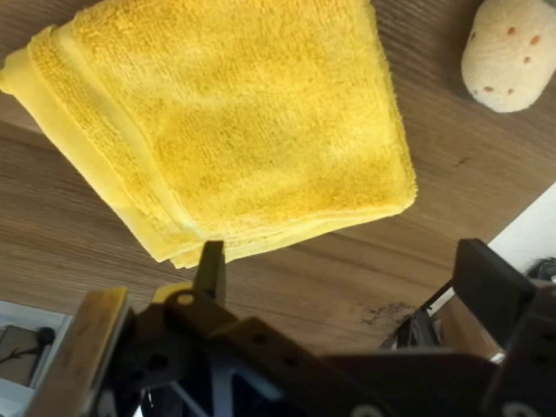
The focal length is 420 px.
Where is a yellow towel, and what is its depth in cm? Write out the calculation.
Position in the image: (247, 110)
Opposite edges: (64, 156), (391, 75)
Apparent span = √((391 − 64)² + (156 − 75)²) = 337 px
Real span ≈ 16.4 cm
Depth = focal length × real span ÷ apparent span = 420 × 16.4 ÷ 337 = 20.4 cm
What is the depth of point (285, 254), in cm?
29.3
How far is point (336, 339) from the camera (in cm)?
35.7
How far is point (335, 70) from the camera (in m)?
0.195
